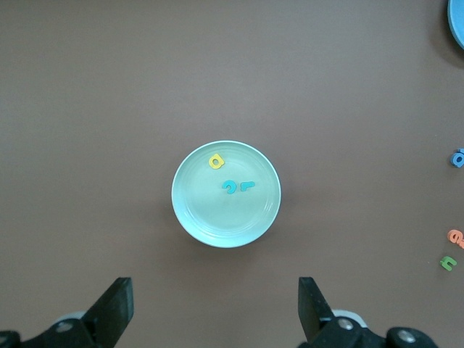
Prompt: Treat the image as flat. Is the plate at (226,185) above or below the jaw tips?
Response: Above.

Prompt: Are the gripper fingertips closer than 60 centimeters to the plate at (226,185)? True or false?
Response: True.

